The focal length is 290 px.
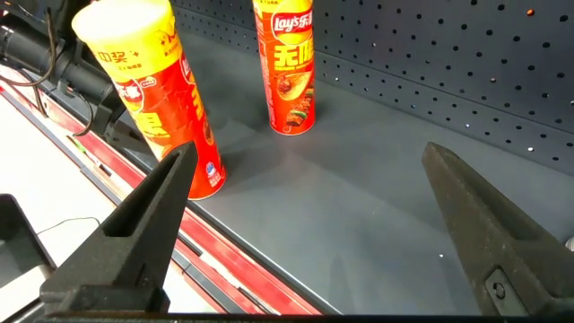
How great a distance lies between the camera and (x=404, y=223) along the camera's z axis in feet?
1.059

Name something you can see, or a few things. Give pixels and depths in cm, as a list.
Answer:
- back can (287, 66): 33.6 cm

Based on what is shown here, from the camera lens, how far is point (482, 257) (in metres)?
0.082

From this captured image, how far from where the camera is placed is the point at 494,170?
1.181 ft

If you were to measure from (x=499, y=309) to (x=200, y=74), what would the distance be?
0.550 m

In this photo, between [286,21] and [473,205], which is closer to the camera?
[473,205]

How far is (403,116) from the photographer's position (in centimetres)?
43.1

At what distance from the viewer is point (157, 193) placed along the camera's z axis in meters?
0.089

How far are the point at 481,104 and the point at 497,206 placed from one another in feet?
1.130

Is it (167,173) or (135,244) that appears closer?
(135,244)

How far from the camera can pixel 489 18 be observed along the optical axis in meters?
0.306

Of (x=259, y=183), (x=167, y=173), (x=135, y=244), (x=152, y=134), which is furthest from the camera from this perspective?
(x=259, y=183)

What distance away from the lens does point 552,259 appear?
0.224 feet

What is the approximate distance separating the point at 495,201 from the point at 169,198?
3.82 inches

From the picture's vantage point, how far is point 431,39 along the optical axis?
1.159 feet

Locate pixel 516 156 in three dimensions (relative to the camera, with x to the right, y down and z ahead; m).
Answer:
(0.286, -0.007, 0.373)

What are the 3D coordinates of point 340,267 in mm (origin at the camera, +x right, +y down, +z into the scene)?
(52, 105, 297)

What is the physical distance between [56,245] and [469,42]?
5.539ft
